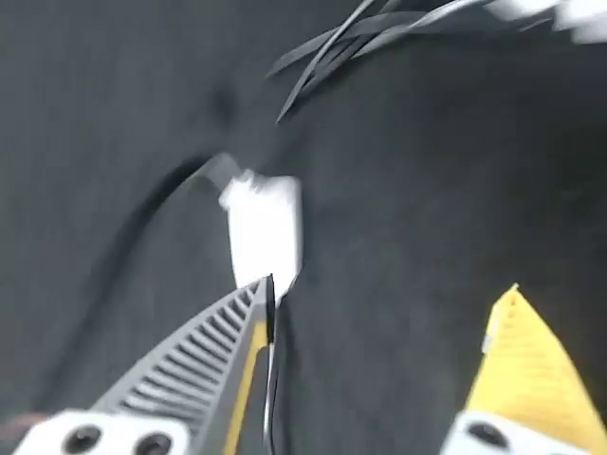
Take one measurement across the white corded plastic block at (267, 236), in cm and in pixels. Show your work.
Actual span ≈ 4.1 cm
Edges: (229, 236), (302, 236)
Apparent span = 302 - 229 = 73 px
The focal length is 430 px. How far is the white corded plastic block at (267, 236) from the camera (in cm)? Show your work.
Depth = focal length · actual span / apparent span = 430 · 4.1 / 73 = 24.2 cm
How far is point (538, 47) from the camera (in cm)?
19.1
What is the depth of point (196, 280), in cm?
24.8
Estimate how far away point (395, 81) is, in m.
0.207
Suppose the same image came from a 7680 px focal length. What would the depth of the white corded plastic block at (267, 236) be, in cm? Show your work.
Depth = focal length · actual span / apparent span = 7680 · 4.1 / 73 = 431.3 cm
